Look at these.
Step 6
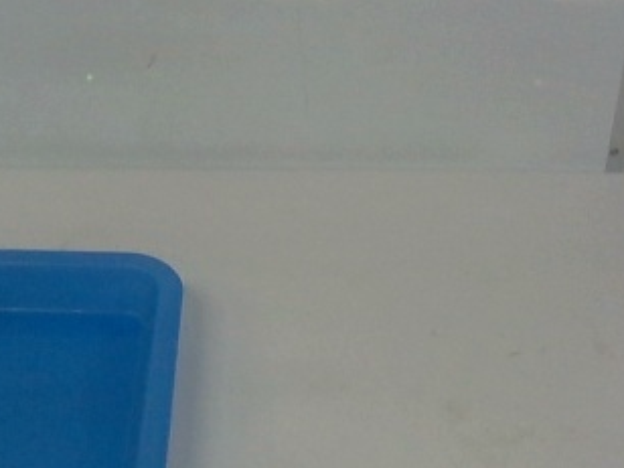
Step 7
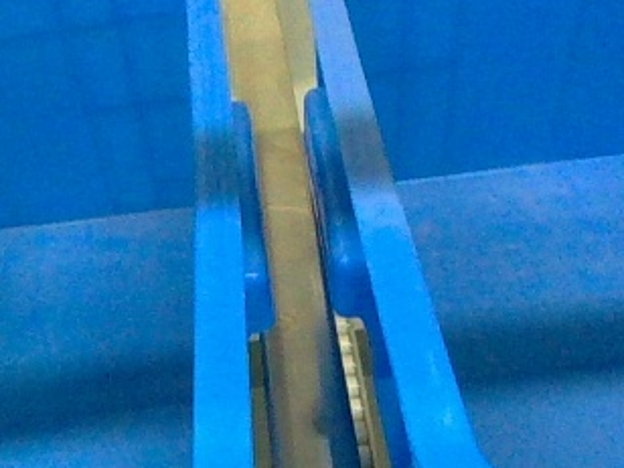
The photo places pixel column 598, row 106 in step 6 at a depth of 671 mm.
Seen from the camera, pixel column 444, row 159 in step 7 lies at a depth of 506 mm.
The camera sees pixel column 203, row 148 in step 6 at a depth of 644 mm.
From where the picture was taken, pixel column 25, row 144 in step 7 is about 454 mm away.
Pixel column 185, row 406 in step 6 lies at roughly 422 mm from the camera.
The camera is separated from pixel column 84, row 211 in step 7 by 491 mm.
